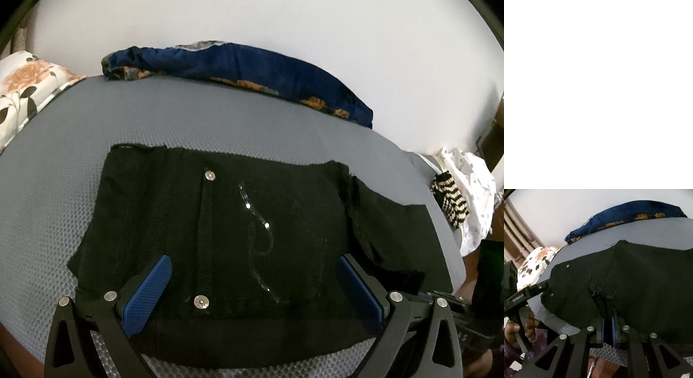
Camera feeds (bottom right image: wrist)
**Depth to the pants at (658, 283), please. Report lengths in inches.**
about 4.6 inches

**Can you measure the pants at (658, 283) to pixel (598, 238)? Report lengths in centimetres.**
about 39.0 centimetres

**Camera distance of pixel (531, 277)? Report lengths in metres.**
about 0.571 metres

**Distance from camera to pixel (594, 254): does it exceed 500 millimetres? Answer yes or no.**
no

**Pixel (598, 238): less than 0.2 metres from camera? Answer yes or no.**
no

